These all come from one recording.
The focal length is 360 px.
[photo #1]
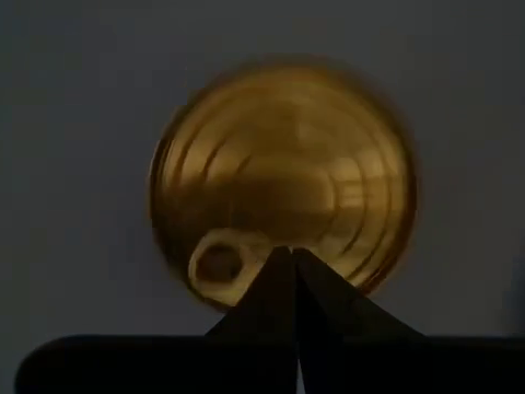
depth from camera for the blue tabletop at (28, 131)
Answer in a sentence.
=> The camera depth at the blue tabletop at (28, 131) is 12.9 cm.
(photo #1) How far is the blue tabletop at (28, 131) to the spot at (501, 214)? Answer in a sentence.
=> A string stretched from the blue tabletop at (28, 131) to the spot at (501, 214) would measure 18.5 cm.
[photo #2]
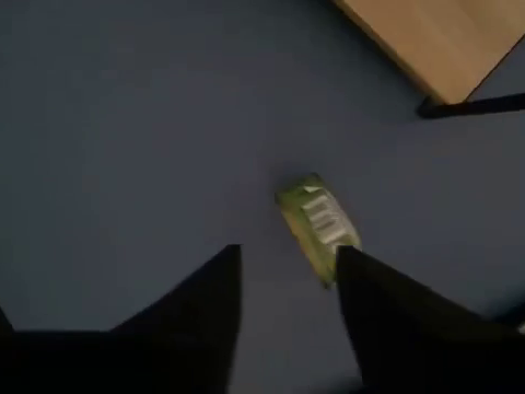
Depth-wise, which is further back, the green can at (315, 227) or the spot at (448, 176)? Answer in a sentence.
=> For the green can at (315, 227) versus the spot at (448, 176), the deeper object is the spot at (448, 176).
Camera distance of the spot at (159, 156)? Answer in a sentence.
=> The camera is separated from the spot at (159, 156) by 29.0 cm.
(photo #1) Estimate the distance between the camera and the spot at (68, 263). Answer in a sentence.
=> The camera depth at the spot at (68, 263) is 13.9 cm.
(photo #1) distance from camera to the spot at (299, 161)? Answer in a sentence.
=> The spot at (299, 161) sits 13.2 cm from the camera.
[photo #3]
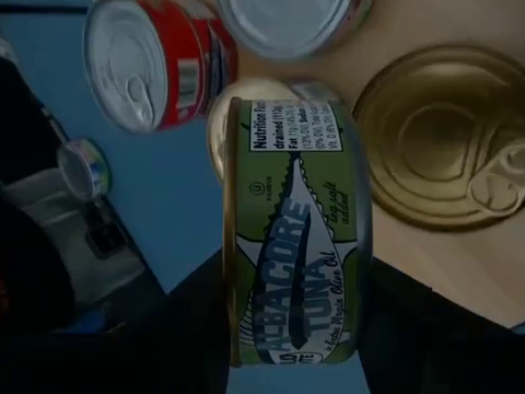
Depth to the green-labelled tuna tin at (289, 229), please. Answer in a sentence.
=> The green-labelled tuna tin at (289, 229) lies at roughly 7.9 cm from the camera.
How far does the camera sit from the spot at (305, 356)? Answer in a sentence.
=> The z-distance from the camera to the spot at (305, 356) is 8.6 cm.
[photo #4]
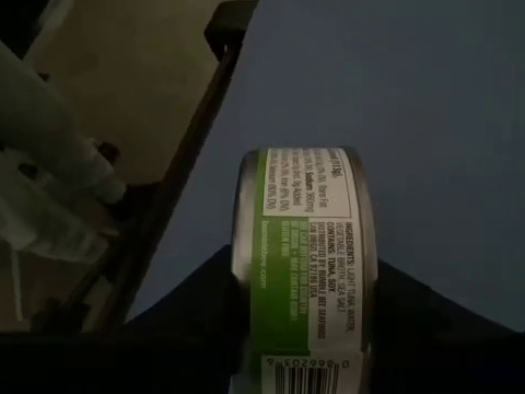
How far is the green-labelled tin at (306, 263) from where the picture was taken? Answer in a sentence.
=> The z-distance from the camera to the green-labelled tin at (306, 263) is 8.1 cm.
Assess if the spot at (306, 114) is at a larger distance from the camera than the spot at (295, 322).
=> yep
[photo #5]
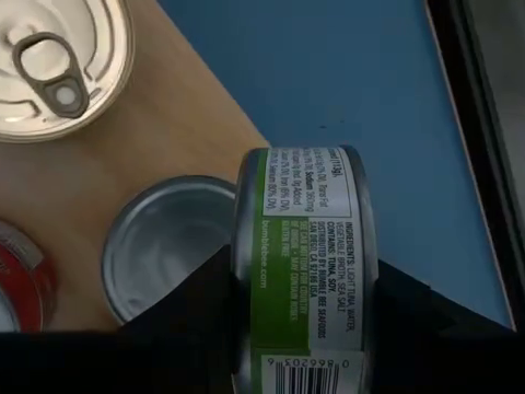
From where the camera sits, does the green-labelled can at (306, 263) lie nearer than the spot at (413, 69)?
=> yep
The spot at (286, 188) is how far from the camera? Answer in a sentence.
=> The camera depth at the spot at (286, 188) is 8.9 cm.
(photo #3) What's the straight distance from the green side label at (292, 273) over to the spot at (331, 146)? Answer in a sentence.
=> Measured point to point, the green side label at (292, 273) and the spot at (331, 146) are 3.1 cm apart.
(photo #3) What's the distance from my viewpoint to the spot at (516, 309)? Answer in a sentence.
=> The camera is separated from the spot at (516, 309) by 18.3 cm.
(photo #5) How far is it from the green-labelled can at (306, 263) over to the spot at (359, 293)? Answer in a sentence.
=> The distance from the green-labelled can at (306, 263) to the spot at (359, 293) is 1.3 cm.
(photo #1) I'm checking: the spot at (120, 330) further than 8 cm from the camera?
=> yep
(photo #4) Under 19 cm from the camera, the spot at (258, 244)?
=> yep
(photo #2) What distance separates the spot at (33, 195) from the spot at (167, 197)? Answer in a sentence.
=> Measured point to point, the spot at (33, 195) and the spot at (167, 197) are 11.1 cm apart.
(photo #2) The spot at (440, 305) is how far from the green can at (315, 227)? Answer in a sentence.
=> Measured in 3D, the distance from the green can at (315, 227) to the spot at (440, 305) is 15.4 cm.
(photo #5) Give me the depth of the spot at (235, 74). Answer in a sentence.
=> The estimated depth of the spot at (235, 74) from the camera is 24.1 cm.
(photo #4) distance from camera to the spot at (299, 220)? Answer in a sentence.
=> The spot at (299, 220) sits 8.5 cm from the camera.
